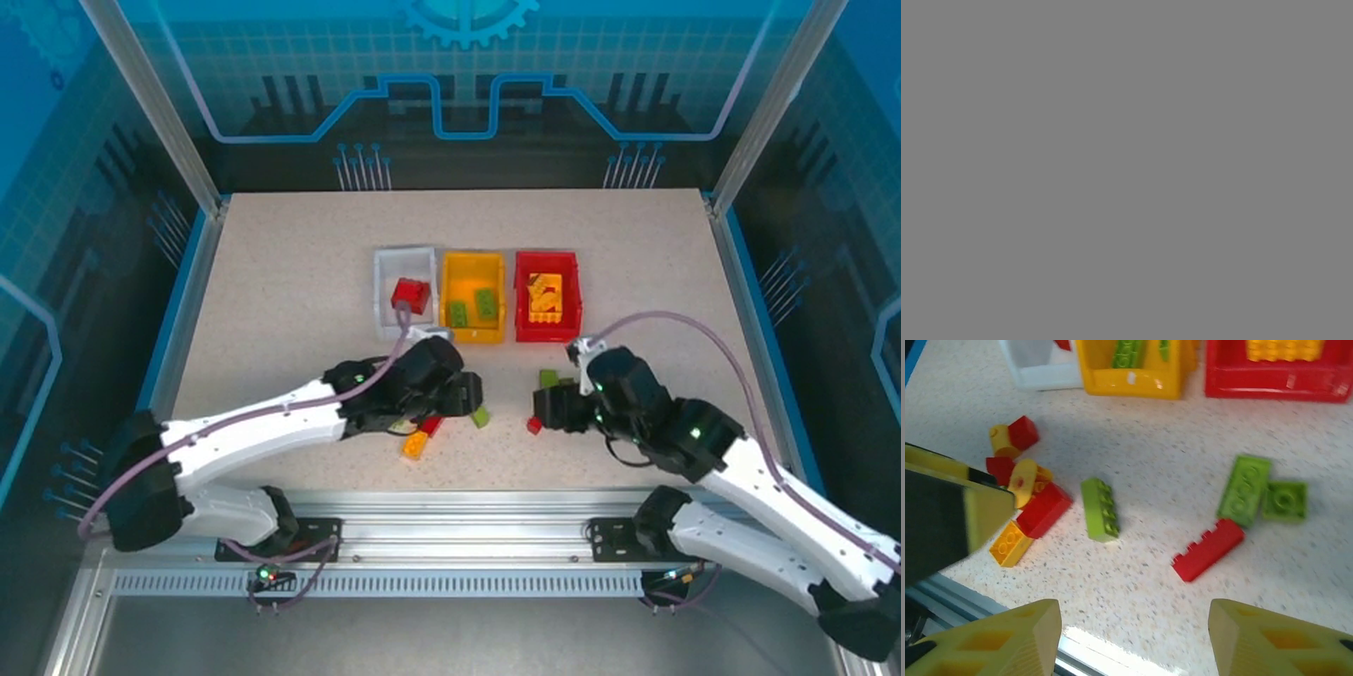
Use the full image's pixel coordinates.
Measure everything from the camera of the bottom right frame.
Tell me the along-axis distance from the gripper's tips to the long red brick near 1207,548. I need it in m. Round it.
0.12 m ahead.
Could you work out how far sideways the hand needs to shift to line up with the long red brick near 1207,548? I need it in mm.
Estimate: 63 mm right.
